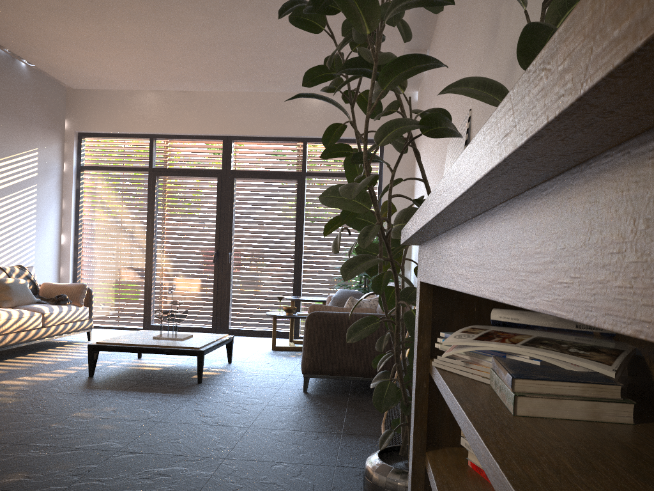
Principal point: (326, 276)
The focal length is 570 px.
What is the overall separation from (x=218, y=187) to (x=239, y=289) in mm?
1538

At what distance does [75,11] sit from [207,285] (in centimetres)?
404

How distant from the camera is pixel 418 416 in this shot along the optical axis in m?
1.41

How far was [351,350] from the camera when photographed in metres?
4.68

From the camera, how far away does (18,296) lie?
6.23m

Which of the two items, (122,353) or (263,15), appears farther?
(122,353)

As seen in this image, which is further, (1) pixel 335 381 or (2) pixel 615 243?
(1) pixel 335 381

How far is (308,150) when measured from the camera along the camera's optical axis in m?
8.24

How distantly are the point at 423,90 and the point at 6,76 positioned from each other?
203 inches

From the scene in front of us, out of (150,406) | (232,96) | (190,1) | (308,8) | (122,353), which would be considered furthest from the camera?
(232,96)

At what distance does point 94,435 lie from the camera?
133 inches

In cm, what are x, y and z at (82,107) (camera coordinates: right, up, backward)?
(-361, 248, -832)

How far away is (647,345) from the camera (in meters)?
1.02

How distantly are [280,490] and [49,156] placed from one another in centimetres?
701

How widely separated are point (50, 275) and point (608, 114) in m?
8.88

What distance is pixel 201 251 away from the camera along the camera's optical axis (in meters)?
8.39

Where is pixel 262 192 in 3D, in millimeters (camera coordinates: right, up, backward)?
(-943, 1241, -8308)

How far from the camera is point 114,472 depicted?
2813 mm

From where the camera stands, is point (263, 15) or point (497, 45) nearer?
point (497, 45)

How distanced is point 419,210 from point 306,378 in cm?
395

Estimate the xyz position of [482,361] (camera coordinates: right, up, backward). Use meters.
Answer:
(0.31, -0.17, -1.14)

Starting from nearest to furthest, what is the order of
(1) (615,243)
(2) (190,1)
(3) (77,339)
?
(1) (615,243) → (2) (190,1) → (3) (77,339)

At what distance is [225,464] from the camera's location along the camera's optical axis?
298 cm
